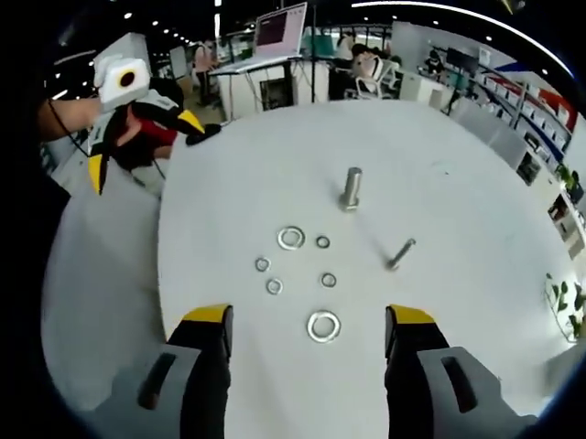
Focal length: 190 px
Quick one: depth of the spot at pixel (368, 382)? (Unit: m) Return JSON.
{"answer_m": 0.142}
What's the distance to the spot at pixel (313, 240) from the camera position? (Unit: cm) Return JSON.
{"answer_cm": 25.2}
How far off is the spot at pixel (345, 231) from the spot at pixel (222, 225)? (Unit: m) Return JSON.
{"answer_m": 0.177}
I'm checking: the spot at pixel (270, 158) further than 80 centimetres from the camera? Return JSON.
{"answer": false}
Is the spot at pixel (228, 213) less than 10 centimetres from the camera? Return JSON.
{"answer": false}
